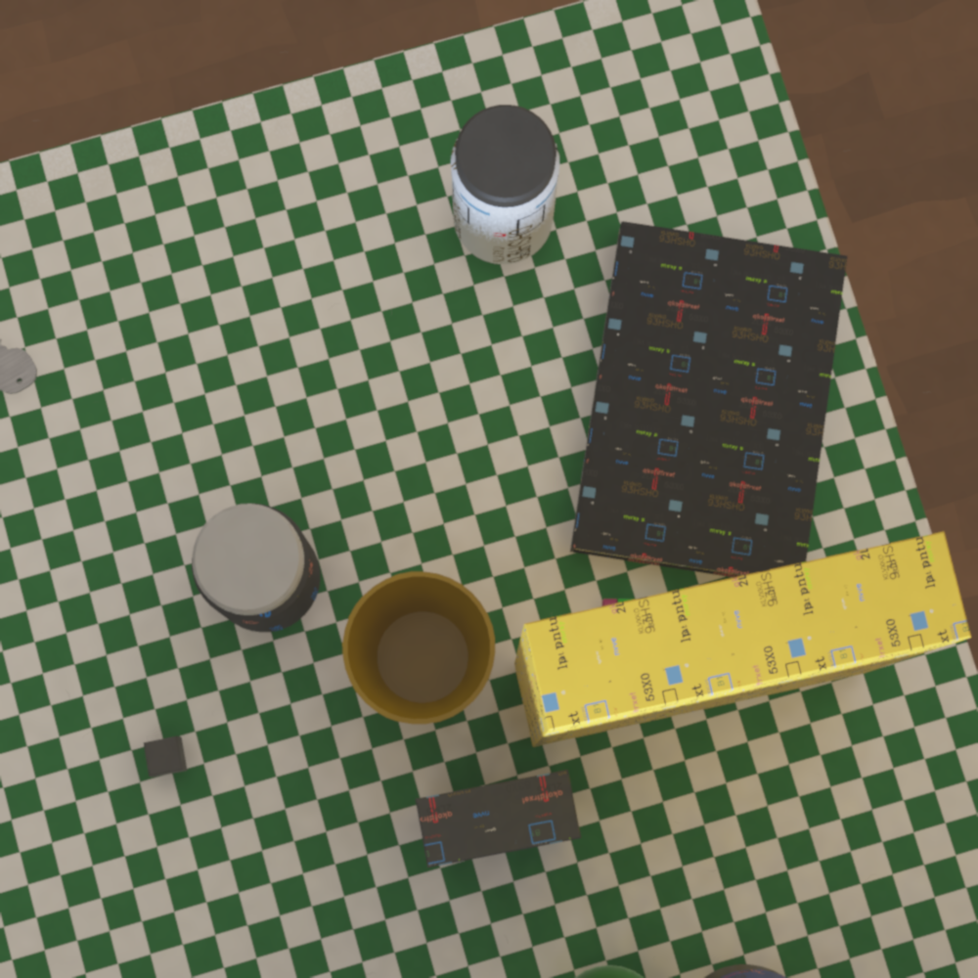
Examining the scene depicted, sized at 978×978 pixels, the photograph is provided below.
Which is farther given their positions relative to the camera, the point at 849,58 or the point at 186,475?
the point at 849,58

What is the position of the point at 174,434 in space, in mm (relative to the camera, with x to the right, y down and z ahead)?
(-199, -34, 1295)

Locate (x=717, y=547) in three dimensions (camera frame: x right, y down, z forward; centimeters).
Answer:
(14.1, 3.6, 126.4)

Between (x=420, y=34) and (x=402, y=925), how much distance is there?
1.201m

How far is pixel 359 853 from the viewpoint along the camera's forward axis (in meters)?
1.255

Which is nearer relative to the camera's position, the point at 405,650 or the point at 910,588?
the point at 910,588

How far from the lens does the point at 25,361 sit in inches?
51.11

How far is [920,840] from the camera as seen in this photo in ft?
4.128

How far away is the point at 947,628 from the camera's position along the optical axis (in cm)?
98.9

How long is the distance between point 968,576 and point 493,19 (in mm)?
773

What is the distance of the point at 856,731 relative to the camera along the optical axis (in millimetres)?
1268

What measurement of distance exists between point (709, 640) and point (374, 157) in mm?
477

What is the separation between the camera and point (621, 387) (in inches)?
50.35

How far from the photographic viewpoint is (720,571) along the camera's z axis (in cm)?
127.9

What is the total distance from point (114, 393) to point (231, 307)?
9.2cm

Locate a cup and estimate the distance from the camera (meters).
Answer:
(419,647), 1.271 meters

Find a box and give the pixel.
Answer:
[498,819]

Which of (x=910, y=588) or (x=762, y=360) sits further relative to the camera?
(x=762, y=360)

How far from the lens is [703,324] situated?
4.217 ft
